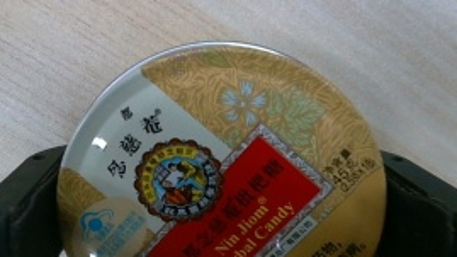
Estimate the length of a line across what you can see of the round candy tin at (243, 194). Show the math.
Actual size: about 6.2 cm
Edge pixels: (58, 194), (384, 194)
Apparent size = 384 - 58 = 326 px
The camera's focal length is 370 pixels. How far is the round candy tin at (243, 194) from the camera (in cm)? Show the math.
Distance from the camera = focal length * actual size / apparent size = 370 * 6.2 / 326 = 7.0 cm
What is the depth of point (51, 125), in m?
0.099
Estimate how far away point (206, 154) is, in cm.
6.7
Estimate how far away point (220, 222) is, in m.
0.070
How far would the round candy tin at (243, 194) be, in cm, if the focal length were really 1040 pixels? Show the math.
Distance from the camera = focal length * actual size / apparent size = 1040 * 6.2 / 326 = 19.8 cm
